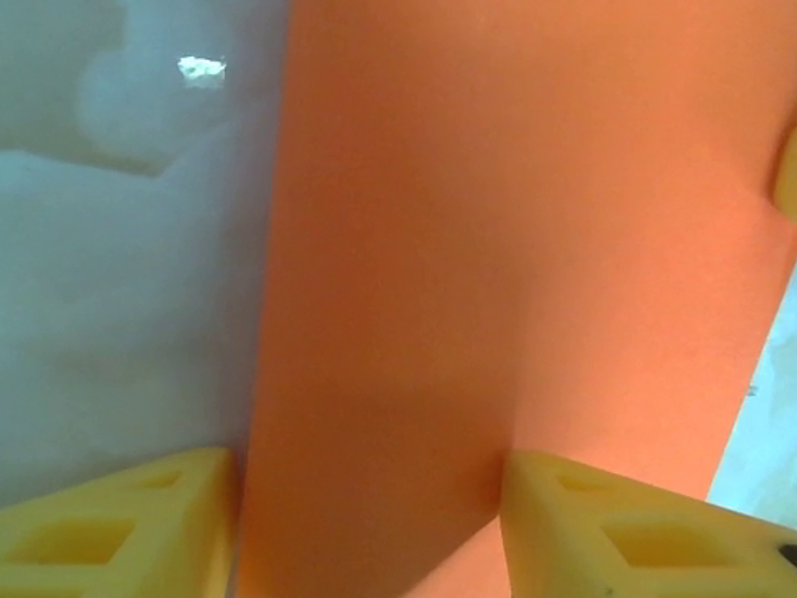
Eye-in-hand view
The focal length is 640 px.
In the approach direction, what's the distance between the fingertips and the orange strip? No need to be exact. approx. 18 millimeters
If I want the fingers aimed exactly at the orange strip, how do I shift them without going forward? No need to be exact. 25 millimeters to the right; 58 millimeters up
